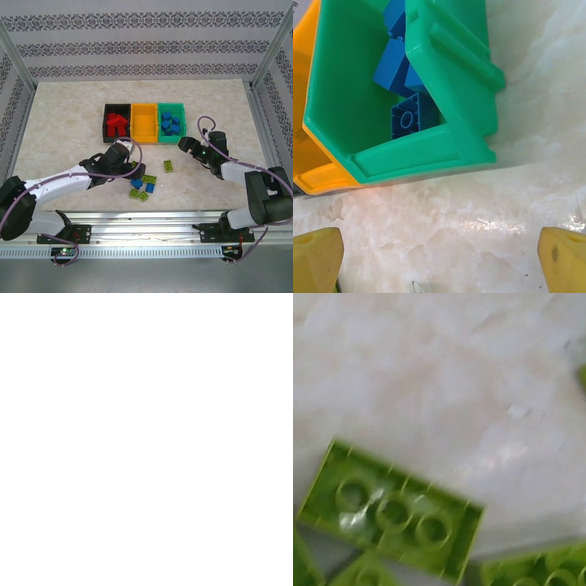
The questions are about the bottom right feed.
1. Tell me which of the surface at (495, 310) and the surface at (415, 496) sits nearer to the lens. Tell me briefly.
The surface at (415, 496), it seems.
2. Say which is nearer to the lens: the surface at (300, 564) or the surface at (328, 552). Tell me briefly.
Should be the surface at (300, 564).
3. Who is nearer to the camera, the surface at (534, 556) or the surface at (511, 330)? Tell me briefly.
The surface at (534, 556) is nearer.
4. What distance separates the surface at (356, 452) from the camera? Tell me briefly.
Maybe 15.1 cm.
